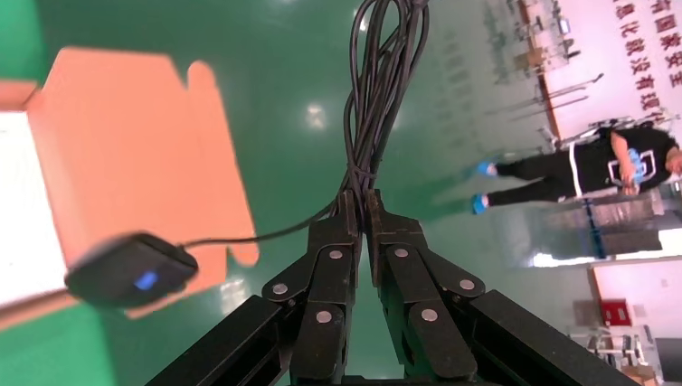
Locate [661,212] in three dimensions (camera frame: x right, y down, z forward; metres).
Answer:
(2.851, 0.178, 3.508)

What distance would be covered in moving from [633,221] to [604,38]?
1.73 metres

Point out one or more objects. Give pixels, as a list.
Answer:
- mouse (130,271)

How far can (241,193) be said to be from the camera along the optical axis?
0.59m

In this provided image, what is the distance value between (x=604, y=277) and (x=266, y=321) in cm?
478.7

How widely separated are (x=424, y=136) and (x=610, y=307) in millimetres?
3827

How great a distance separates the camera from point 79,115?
43.8cm

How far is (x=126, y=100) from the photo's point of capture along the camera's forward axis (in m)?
0.48

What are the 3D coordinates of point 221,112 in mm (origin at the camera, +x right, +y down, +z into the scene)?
(-179, -120, 588)

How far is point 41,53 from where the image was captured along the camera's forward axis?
471 millimetres

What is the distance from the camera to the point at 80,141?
0.43m

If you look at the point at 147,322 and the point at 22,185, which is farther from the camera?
the point at 147,322

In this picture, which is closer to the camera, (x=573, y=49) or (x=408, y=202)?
(x=408, y=202)

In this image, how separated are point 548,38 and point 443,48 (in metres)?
2.77

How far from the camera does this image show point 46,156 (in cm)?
43.4

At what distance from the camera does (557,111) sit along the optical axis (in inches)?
160.43

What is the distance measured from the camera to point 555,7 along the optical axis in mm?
3794

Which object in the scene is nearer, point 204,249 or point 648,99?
point 204,249
